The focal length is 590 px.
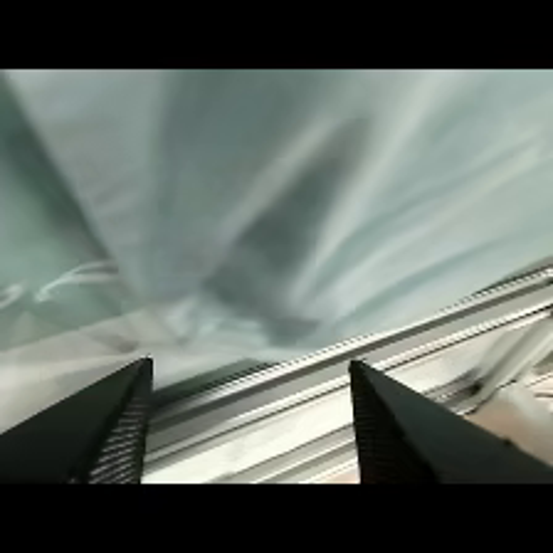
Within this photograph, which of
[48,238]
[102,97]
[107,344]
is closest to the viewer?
[102,97]

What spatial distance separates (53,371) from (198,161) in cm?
8.0

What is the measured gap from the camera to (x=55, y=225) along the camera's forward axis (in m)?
0.125

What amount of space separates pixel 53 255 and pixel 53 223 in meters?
0.010

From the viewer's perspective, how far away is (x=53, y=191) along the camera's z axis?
117 mm

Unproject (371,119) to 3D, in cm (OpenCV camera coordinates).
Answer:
(2.7, -3.9, 14.0)

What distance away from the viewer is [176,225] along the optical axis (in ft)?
0.462

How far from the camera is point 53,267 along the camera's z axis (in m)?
0.135

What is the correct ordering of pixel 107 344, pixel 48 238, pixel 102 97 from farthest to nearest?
pixel 107 344 > pixel 48 238 > pixel 102 97

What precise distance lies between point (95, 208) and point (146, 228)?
1.5 cm

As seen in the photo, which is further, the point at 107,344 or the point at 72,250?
the point at 107,344

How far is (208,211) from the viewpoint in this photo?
0.464ft

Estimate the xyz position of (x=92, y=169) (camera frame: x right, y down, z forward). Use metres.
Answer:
(-0.033, -0.023, 0.117)

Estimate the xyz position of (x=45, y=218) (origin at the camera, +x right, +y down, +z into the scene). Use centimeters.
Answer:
(-4.4, -1.4, 12.2)

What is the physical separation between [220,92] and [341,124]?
3.4 centimetres

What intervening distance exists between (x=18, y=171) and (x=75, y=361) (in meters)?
0.073

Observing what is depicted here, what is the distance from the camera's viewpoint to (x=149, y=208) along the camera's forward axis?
0.434ft

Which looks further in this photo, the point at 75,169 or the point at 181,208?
the point at 181,208

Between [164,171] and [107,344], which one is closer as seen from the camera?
[164,171]

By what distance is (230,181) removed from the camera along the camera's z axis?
0.447ft

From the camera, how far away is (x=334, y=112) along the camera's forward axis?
0.435ft

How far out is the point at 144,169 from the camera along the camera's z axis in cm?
12.3
